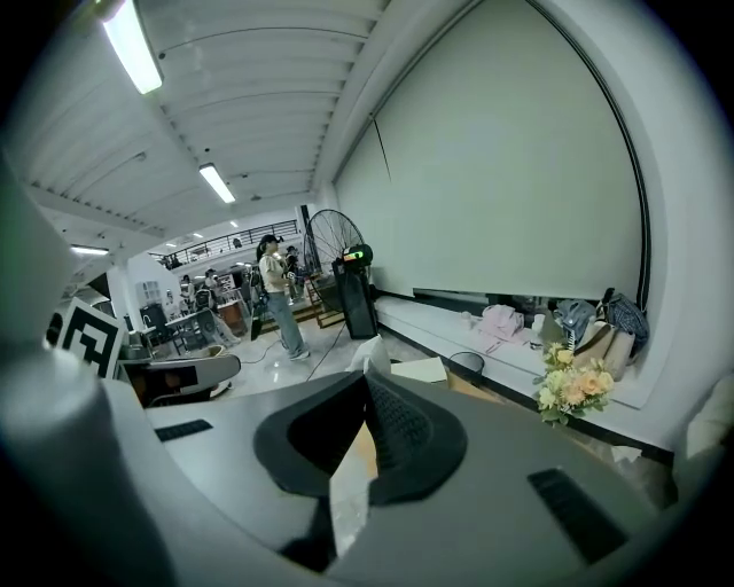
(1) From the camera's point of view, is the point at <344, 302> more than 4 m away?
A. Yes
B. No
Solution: B. No
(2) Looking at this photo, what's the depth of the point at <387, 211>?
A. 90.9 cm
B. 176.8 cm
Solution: B. 176.8 cm
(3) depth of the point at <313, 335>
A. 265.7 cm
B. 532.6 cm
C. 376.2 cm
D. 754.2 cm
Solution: A. 265.7 cm
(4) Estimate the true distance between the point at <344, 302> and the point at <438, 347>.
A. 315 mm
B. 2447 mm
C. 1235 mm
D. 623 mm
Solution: C. 1235 mm
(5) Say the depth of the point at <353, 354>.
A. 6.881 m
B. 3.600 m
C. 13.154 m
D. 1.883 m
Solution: D. 1.883 m
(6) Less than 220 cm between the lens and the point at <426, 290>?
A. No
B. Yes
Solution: B. Yes
